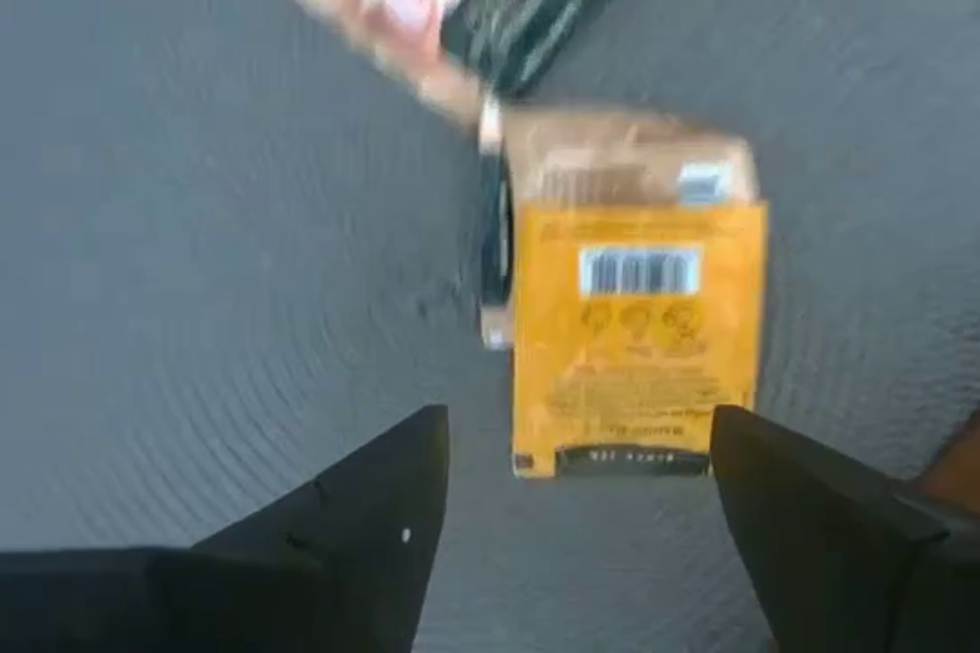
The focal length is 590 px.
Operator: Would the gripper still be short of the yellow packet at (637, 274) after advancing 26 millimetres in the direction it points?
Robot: yes
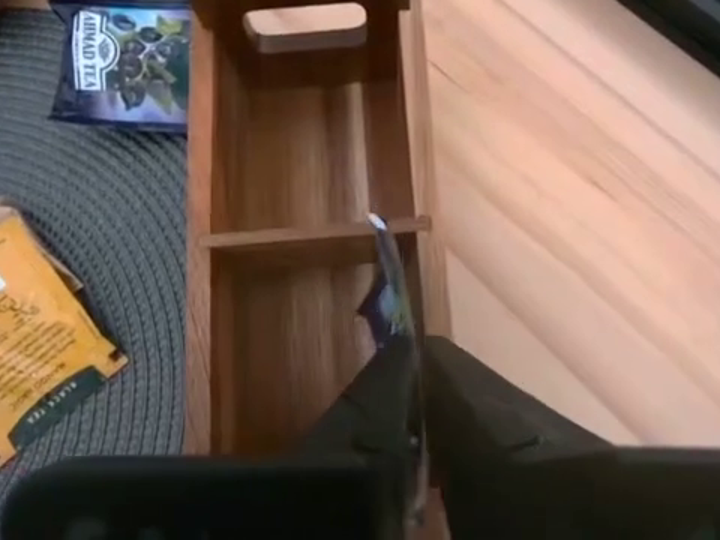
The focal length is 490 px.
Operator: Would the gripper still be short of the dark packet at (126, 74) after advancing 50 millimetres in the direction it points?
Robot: yes
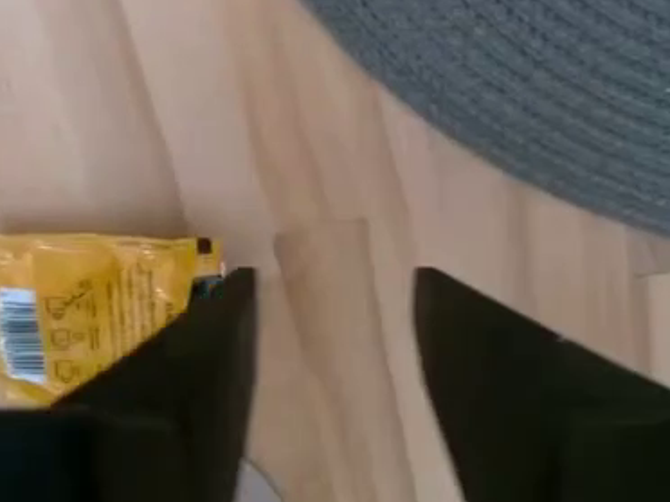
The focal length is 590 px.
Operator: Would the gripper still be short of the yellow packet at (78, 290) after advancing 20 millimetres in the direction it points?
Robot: yes
